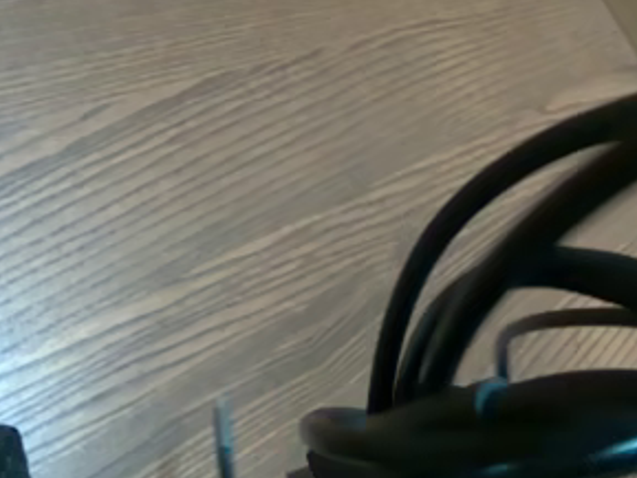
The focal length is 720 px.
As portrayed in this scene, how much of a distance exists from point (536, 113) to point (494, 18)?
0.113 m

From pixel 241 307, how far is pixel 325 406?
0.084 m

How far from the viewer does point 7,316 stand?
1.267 ft

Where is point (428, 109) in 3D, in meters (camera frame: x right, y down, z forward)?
(0.098, -0.115, 0.625)

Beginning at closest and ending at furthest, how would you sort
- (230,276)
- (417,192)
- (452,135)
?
(230,276)
(417,192)
(452,135)

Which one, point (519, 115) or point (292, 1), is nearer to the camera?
point (292, 1)

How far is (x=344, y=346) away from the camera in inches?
19.19

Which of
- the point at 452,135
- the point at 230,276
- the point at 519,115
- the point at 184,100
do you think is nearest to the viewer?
the point at 230,276

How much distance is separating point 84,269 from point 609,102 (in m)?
0.623

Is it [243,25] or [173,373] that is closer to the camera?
[173,373]

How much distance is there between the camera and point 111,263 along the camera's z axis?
425mm

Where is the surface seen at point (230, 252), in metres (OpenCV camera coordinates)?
(-0.056, 0.008, 0.470)

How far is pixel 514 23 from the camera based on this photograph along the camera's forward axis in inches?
29.64

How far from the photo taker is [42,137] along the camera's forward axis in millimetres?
433

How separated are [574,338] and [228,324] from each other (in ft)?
1.065

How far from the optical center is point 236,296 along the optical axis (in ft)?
1.507

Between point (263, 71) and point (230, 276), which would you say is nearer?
point (230, 276)

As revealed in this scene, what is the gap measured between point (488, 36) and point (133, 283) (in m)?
0.464

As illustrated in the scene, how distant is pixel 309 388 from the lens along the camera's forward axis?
1.518 ft

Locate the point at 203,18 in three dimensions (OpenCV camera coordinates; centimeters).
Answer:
(-8.4, -16.3, 52.9)

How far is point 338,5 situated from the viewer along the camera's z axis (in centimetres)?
61.3

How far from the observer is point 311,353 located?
473 millimetres

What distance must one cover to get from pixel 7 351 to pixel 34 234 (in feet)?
0.218
